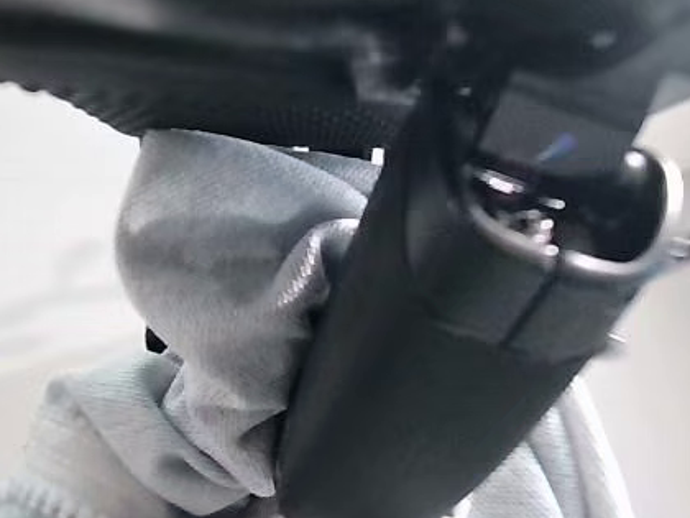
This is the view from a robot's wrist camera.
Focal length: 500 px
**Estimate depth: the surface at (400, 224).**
0.058 m

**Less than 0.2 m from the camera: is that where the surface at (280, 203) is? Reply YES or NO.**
YES

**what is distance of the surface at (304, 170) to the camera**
0.077 m

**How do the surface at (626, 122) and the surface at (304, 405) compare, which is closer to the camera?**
the surface at (626, 122)

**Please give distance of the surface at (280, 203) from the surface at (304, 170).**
0.006 m

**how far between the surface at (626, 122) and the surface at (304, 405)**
0.056 m

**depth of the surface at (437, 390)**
0.065 m

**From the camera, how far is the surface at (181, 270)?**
0.074 m

